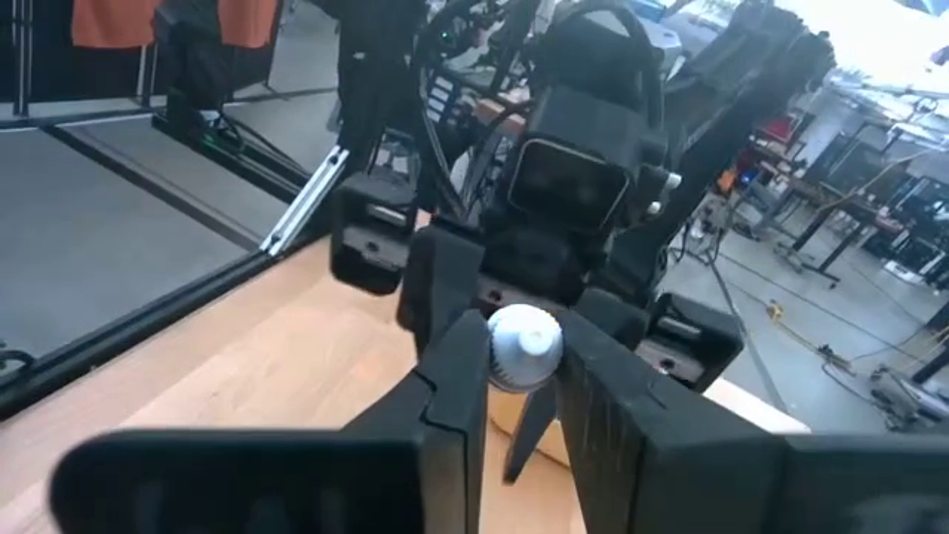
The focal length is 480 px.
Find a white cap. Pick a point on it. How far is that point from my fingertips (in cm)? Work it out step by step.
Where the fingertips would meet: pixel (520, 345), depth ~ 10.9 cm
White cap: pixel (522, 341), depth ~ 9.1 cm
Forward = object depth - fingertip depth = 9.1 - 10.9 = -1.8 cm
Right of the fingertips ~ -0.1 cm
Down from the fingertips ~ -0.4 cm
Distance = sqrt(forward**2 + right**2 + down**2) = sqrt((-1.8)**2 + (-0.1)**2 + (-0.4)**2) = 1.8 cm
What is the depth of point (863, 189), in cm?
453.5
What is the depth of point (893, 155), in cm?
438.1
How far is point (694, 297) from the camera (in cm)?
351.8
